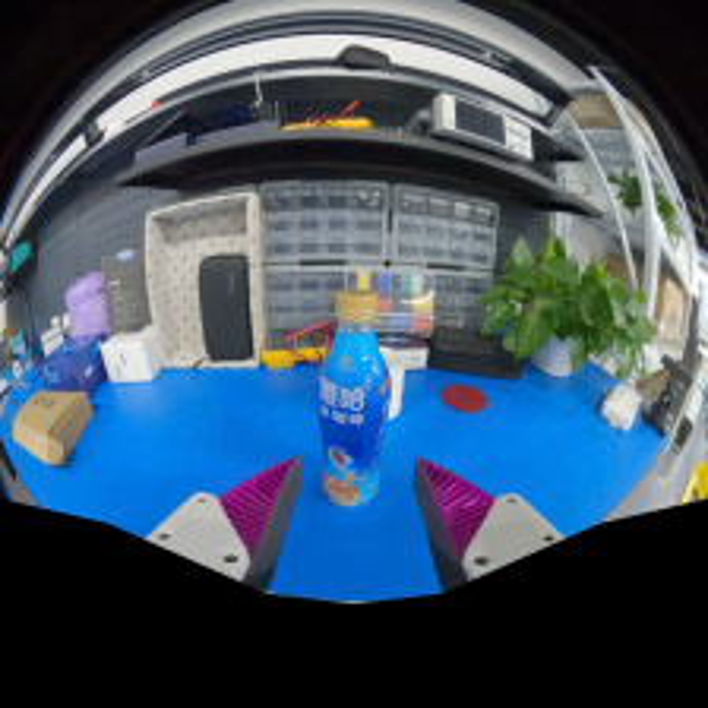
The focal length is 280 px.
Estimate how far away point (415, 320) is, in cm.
58.2
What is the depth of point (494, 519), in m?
0.07
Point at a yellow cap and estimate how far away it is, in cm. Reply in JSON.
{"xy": [352, 305], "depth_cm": 18.7}
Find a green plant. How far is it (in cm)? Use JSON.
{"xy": [548, 308], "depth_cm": 40.8}
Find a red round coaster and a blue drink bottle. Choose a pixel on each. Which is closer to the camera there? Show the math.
Red round coaster: at (466, 399), depth ~ 45.7 cm
Blue drink bottle: at (355, 380), depth ~ 19.3 cm
Comparison: 19.3 < 45.7
Closer: blue drink bottle
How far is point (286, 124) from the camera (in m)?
0.42
